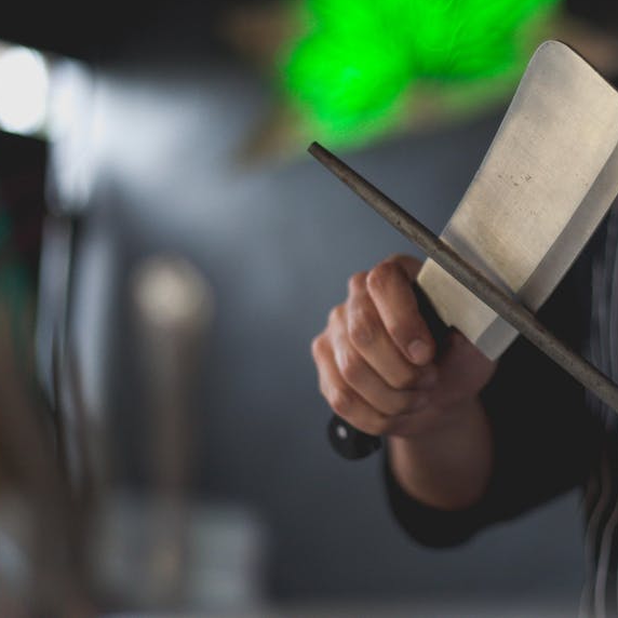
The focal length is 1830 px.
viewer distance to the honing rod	33.6 in
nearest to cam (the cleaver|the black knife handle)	the cleaver
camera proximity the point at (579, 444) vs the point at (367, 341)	the point at (367, 341)
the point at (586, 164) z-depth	34.5 in
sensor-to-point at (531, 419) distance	49.9 in
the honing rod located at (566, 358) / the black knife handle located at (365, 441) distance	9.3 in
